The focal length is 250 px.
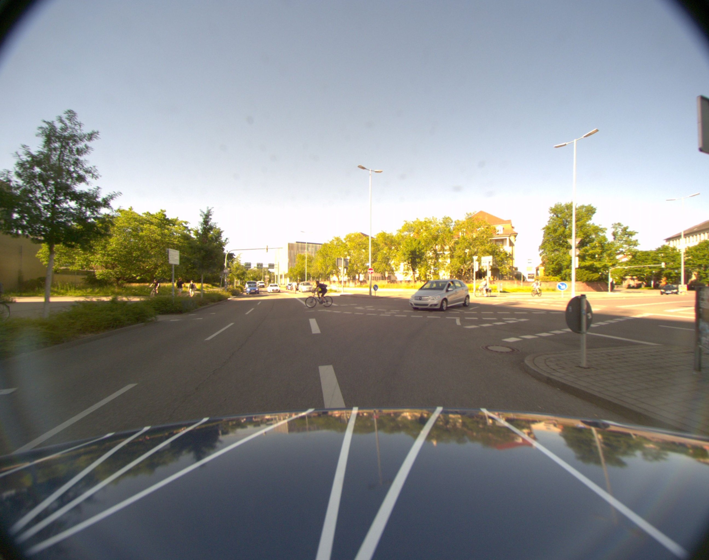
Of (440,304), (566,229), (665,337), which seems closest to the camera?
(665,337)

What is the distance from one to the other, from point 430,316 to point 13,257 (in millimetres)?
37013

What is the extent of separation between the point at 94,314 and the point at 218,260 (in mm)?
11174

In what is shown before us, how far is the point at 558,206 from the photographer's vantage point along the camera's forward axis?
6468 centimetres

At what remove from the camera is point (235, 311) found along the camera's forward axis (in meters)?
14.8

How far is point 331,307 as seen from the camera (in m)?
15.9

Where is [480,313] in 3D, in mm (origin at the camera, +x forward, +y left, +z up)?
(12205, -6092, -1498)

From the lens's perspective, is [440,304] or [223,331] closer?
[223,331]

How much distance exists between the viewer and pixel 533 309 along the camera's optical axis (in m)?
13.0

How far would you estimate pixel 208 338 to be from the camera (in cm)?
775

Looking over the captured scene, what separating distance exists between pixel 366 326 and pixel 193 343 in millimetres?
5415

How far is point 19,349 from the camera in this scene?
17.4ft

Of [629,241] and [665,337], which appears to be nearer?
[665,337]

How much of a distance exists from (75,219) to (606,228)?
84.0m

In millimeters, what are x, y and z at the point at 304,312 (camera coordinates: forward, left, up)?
(13736, 2847, -1643)

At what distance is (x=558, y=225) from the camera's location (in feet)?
201

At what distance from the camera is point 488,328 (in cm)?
846

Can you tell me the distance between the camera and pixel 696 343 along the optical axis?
362 cm

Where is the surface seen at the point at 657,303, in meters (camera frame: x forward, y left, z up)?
(16.19, -19.64, -1.37)

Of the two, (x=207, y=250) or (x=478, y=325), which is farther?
(x=207, y=250)

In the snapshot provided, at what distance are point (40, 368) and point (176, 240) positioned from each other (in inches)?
883

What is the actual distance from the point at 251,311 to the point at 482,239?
55.2 meters

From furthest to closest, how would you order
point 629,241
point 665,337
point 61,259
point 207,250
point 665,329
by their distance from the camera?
point 629,241
point 61,259
point 207,250
point 665,329
point 665,337
